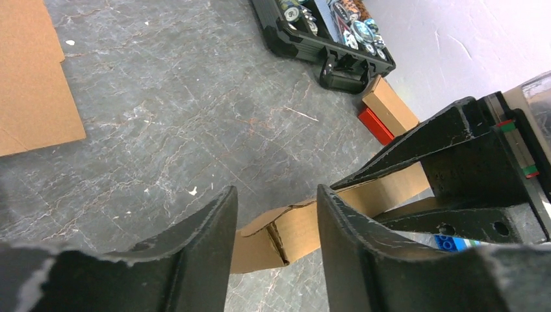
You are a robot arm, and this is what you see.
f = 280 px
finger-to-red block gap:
44.1 centimeters
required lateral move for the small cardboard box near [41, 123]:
left
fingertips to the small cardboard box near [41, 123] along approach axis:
6.4 centimeters
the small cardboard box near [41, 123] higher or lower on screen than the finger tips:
higher
